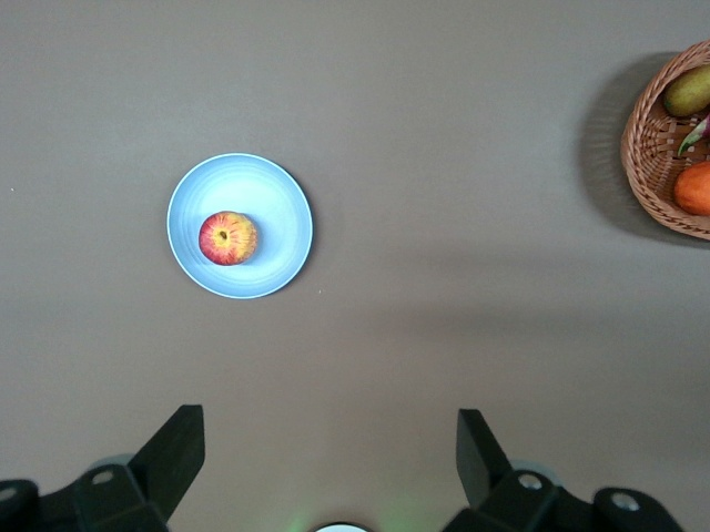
Which of the apple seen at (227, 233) or the brownish-green fruit seen at (686, 96) does not have the other one to its right, from the camera's view? the brownish-green fruit
If a spotlight crossed the photo starting at the left edge, would it light the blue plate seen at (245, 183) after or before lighting the centre? before
If a detector's box slid from the apple onto the brownish-green fruit seen at (686, 96) by mistake, did it slide left or right? right
Assuming grippers parked at each side edge of the image and the closer one picks things up, will the right gripper pick up the blue plate seen at (245, 183)? no
Does the blue plate seen at (245, 183) need a smaller clear spot on the shelf than the apple before the robot sets it down? no
Should I tell someone to clear more table space for the apple than for the blue plate seen at (245, 183)? no
